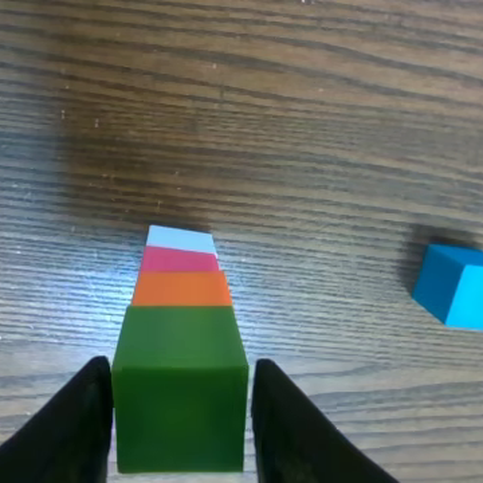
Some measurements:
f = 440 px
### Were the orange cube located at x=180, y=290 swapped with the blue cube located at x=470, y=285, would the orange cube located at x=180, y=290 move toward the right side of the frame?
Yes.

### In a horizontally flipped copy of this image, which side of the blue cube located at x=470, y=285 would the pale cube located at x=180, y=240 be on, left or right?
Right.

### Sweeping upward from the bottom border of the picture, would the green cube located at x=176, y=383 be reached after the blue cube located at x=470, y=285?
No.

